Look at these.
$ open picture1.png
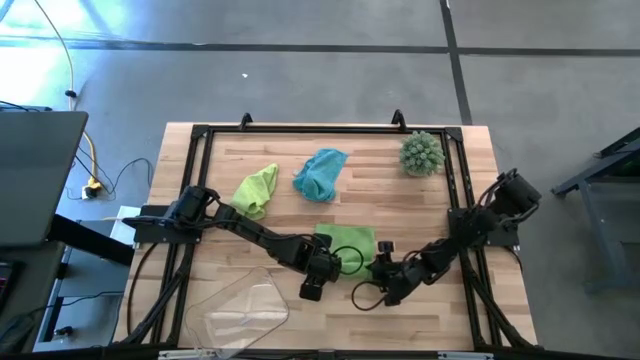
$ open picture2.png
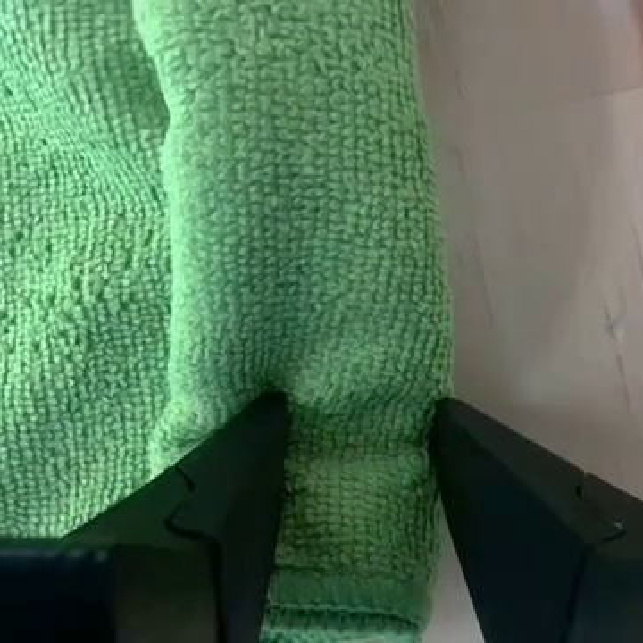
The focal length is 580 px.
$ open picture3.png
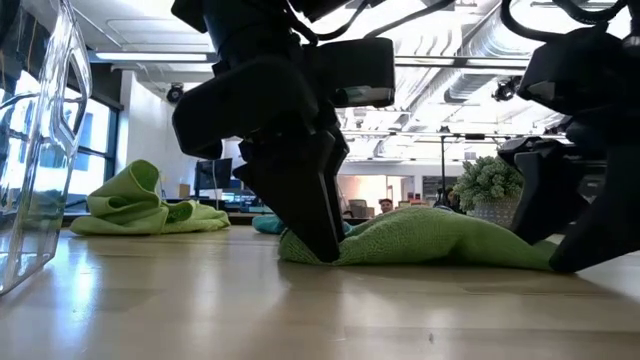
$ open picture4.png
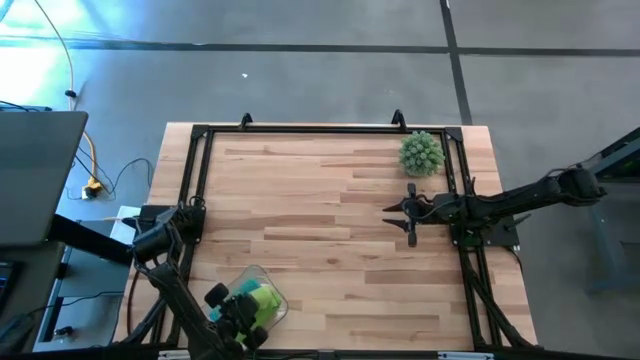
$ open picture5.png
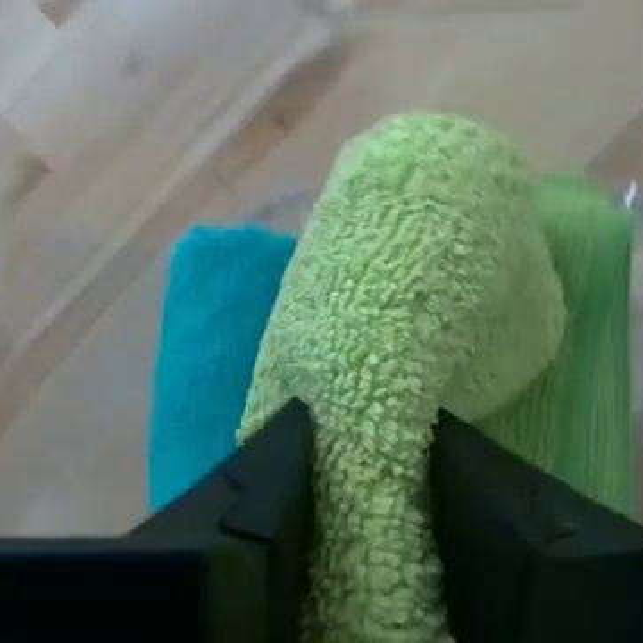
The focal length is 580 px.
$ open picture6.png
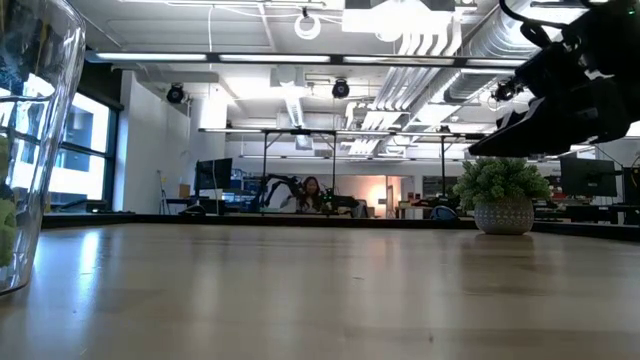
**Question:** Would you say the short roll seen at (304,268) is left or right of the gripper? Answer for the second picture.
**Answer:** Left

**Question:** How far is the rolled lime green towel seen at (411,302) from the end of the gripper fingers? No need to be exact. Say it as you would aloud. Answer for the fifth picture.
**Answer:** Three centimetres

